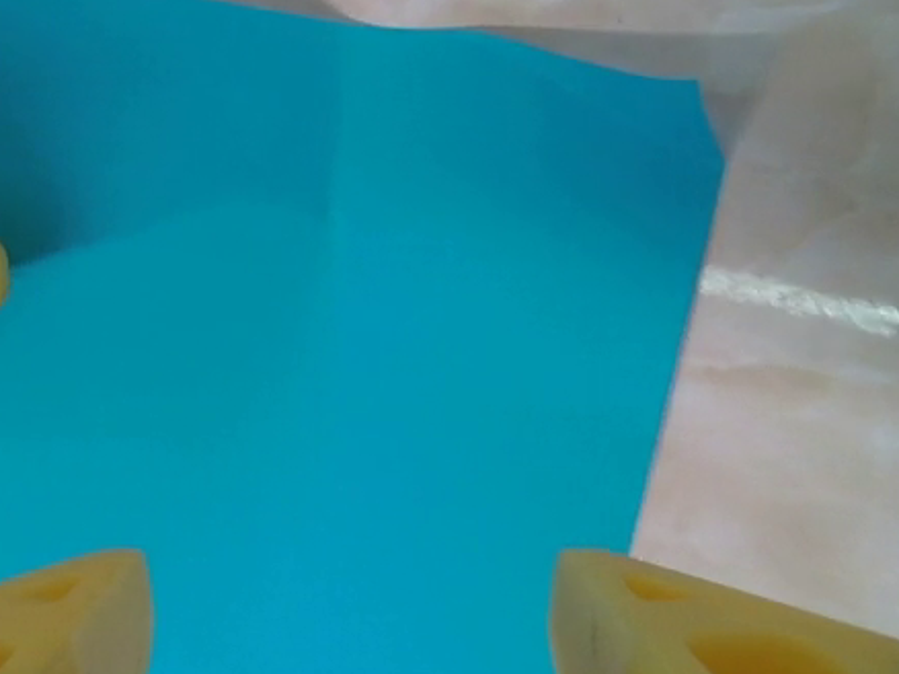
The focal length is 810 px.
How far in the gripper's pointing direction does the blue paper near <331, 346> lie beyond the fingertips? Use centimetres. 10 centimetres.
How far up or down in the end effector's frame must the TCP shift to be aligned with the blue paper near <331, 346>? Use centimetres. 3 centimetres down.
